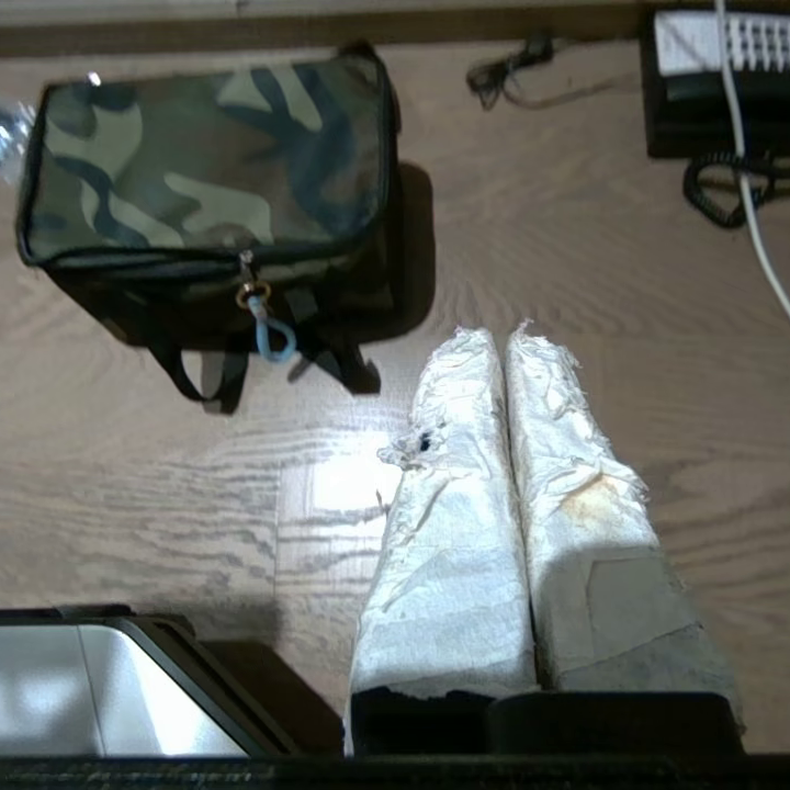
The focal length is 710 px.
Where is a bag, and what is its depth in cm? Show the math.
Pixel: (209, 215)
Opposite edges: (24, 261), (400, 214)
Size in the image = √((400 - 24)² + (261 - 214)²) = 379 px
Actual size ≈ 31.3 cm
Depth = focal length × actual size / size in the image = 710 × 31.3 / 379 = 58.6 cm
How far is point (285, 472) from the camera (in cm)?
70.9
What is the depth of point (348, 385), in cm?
72.9
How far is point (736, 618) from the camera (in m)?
0.651
